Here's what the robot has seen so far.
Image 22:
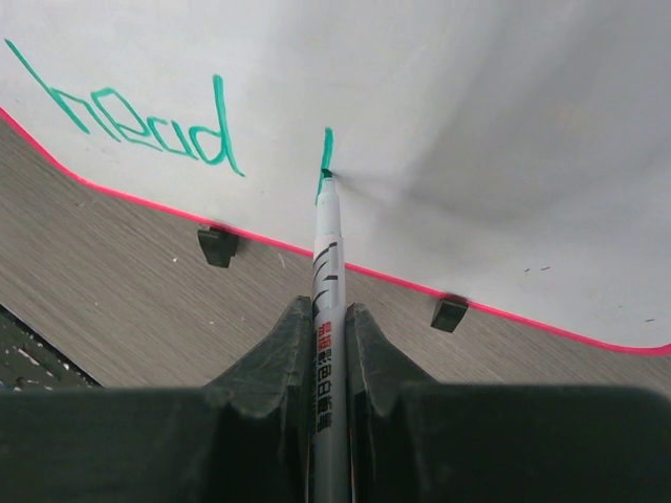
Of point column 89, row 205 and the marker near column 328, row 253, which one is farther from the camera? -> I think point column 89, row 205.
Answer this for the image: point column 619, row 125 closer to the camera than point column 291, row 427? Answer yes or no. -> no
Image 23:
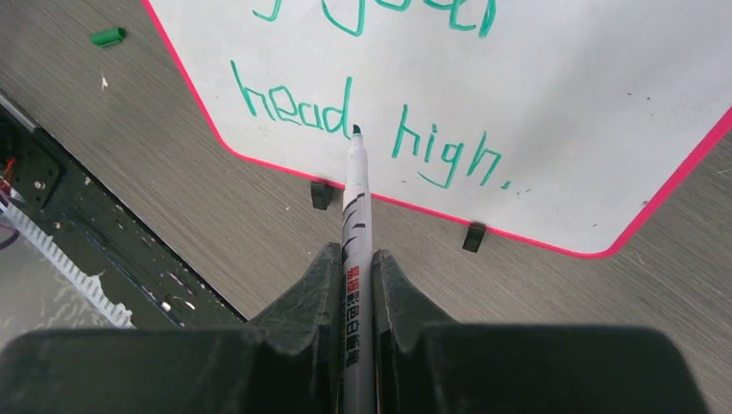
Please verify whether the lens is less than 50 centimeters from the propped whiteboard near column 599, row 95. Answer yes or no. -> yes
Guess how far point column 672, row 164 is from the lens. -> 21.4 centimeters or so.
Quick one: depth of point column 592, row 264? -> 34.1 centimeters, roughly.
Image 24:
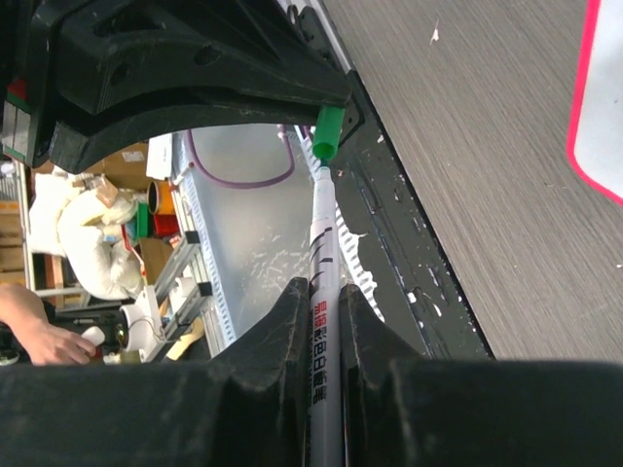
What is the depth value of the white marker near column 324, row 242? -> Approximately 14.4 centimeters.
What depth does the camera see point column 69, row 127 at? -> Maybe 12.7 centimeters.
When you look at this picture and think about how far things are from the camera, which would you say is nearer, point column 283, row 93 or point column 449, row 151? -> Pretty sure it's point column 283, row 93.
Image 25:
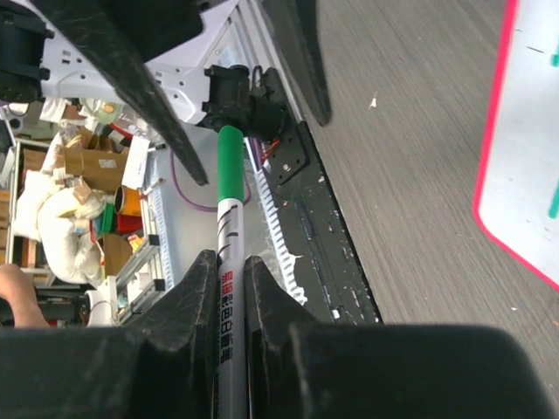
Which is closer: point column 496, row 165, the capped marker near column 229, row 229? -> The capped marker near column 229, row 229 is closer to the camera.
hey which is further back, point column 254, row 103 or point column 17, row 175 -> Point column 17, row 175, by depth.
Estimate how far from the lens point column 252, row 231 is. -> I'd say 62.6 centimeters.
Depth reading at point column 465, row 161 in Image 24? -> It's roughly 38.7 centimeters from the lens.
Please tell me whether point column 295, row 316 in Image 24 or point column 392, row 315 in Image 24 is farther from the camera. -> Point column 392, row 315 in Image 24, I'd say.
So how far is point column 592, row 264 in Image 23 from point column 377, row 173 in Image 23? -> I get 19.3 centimeters.
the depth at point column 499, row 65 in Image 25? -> Looks like 23.4 centimeters.
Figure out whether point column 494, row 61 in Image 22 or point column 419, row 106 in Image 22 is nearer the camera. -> Point column 494, row 61 in Image 22 is closer.
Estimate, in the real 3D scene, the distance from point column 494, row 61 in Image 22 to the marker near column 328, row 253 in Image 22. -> 7.3 centimeters
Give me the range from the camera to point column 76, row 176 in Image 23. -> 49.6 centimeters, roughly.
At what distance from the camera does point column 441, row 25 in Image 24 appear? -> Roughly 40.4 centimeters from the viewpoint.
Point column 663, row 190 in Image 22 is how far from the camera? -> Estimated at 12.4 centimeters.
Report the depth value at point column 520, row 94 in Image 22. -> Point column 520, row 94 in Image 22 sits about 11.7 centimeters away.
